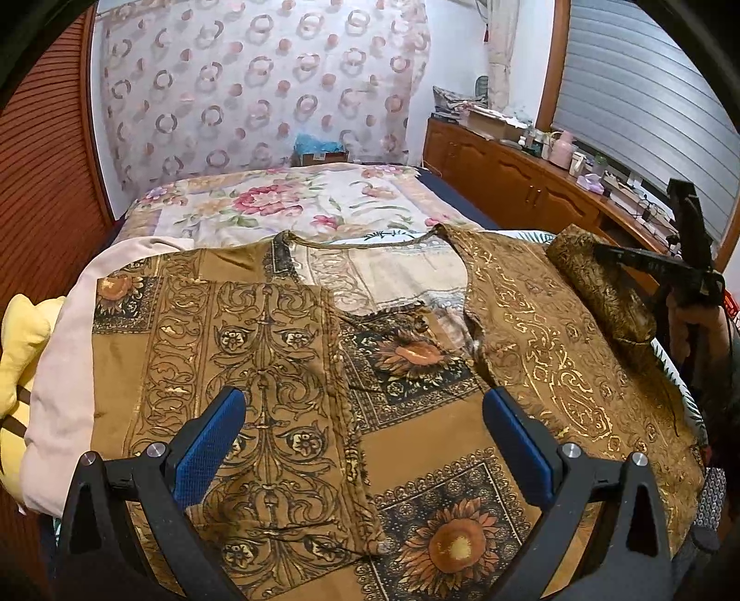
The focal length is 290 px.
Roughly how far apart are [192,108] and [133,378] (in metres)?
1.857

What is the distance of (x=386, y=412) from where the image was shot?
16.4 cm

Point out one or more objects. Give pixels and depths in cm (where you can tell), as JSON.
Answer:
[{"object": "pale pink cloth", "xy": [60, 370]}, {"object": "wooden cabinet", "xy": [509, 171], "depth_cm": 129.9}]

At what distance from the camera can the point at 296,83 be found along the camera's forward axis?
1322 millimetres

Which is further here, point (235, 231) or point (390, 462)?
point (235, 231)

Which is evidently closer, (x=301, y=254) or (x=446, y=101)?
(x=301, y=254)

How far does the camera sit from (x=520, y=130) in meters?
1.294

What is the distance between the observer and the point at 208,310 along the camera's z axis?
17.9 cm

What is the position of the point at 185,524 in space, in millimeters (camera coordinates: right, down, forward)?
(-38, 45, 39)

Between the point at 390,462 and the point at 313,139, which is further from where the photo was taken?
the point at 313,139

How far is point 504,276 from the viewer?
0.899 ft

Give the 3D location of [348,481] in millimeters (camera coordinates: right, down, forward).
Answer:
(-7, 89, 132)

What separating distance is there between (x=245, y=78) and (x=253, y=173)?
0.821m

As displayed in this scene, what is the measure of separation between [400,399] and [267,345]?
0.091 m

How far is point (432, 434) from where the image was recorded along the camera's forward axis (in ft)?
0.506

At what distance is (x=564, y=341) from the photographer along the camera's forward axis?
0.216 m

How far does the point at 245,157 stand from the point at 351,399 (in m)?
1.879

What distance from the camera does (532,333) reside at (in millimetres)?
210
